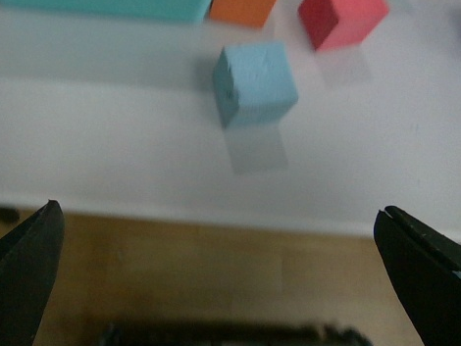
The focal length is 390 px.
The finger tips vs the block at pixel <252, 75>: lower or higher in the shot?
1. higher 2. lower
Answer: 2. lower
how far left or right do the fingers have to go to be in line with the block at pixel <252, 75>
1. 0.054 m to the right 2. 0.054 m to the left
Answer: 1. 0.054 m to the right
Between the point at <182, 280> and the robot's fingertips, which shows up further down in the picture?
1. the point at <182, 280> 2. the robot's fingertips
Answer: 1. the point at <182, 280>
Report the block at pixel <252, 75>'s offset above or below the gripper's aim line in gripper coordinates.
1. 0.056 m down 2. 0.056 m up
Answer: 1. 0.056 m down
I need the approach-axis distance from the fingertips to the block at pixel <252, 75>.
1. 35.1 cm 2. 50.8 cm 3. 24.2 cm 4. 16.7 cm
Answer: 3. 24.2 cm
